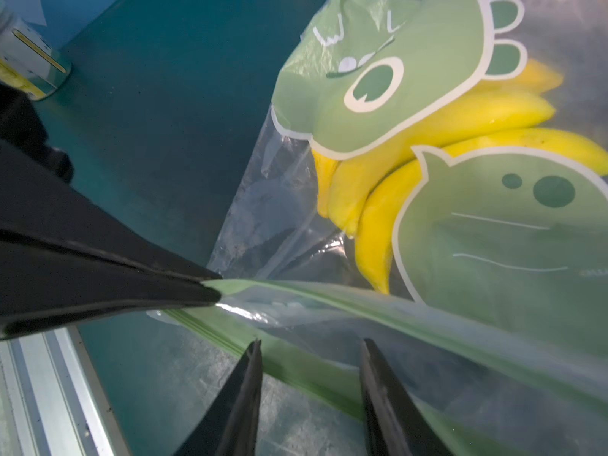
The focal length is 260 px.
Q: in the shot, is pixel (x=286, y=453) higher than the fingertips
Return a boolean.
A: False
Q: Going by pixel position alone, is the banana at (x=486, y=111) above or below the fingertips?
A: Above
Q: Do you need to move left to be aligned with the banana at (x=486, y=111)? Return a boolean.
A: False
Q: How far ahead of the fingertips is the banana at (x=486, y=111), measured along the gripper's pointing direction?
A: 3.4 in
